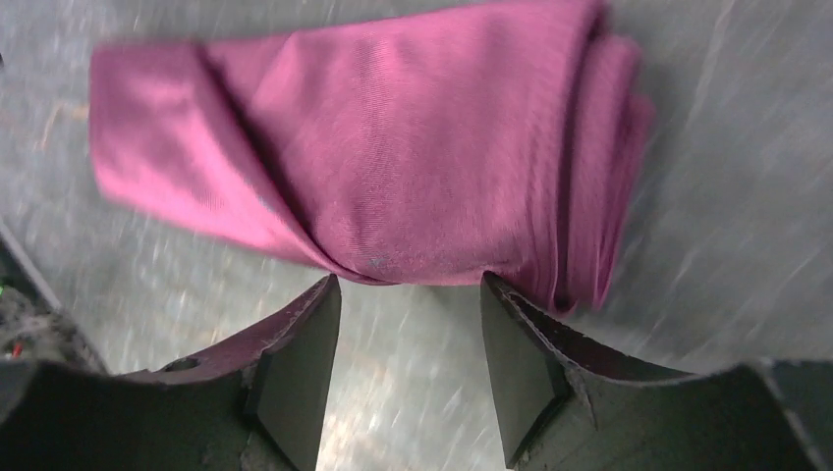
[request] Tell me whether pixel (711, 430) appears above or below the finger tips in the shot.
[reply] Below.
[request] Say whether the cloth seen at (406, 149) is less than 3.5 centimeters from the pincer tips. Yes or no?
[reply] No.
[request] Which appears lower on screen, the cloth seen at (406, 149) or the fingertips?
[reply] The fingertips.
